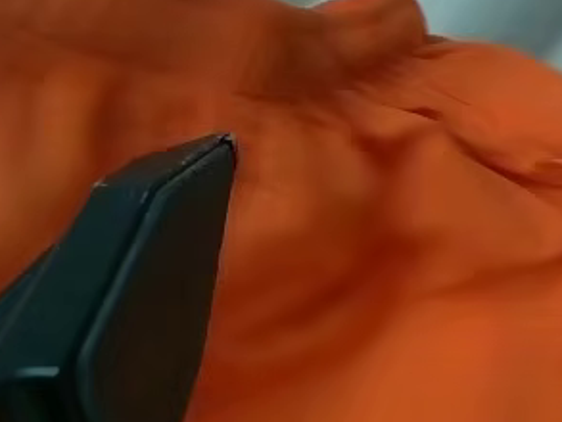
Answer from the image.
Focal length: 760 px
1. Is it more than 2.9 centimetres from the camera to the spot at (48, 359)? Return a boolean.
true
